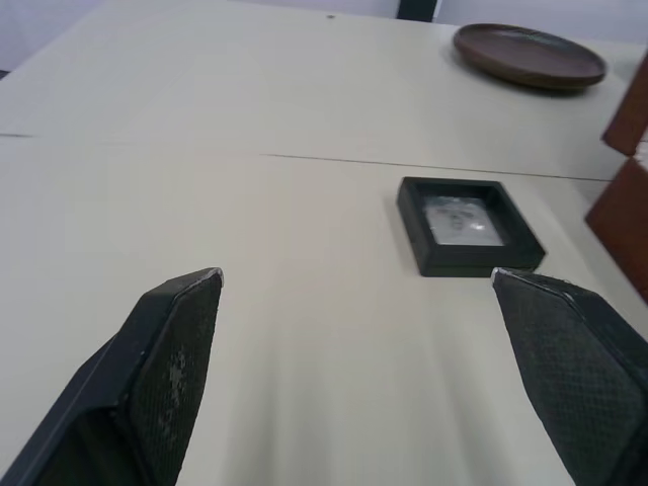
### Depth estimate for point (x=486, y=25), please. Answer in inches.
21.6 inches.

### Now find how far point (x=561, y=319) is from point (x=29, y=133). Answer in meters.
0.349 meters.

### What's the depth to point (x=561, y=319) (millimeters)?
73 millimeters.

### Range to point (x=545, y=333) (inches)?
3.1 inches.

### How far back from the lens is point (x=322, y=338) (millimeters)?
185 millimeters.

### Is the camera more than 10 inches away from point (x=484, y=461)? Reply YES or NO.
NO.

